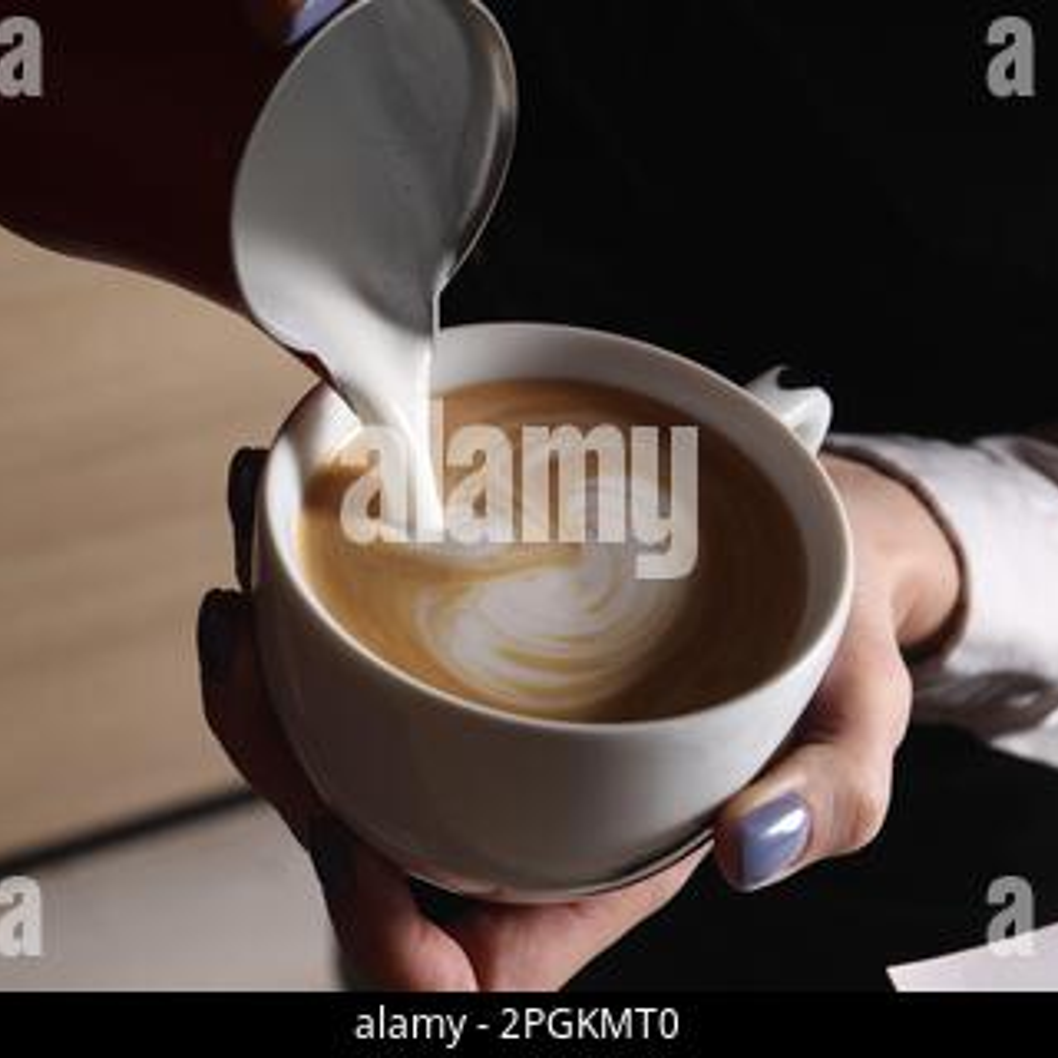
The estimated width of the white ceramic cup is 110 millimetres.
The camera sees the white ceramic cup at a depth of 543 millimetres.
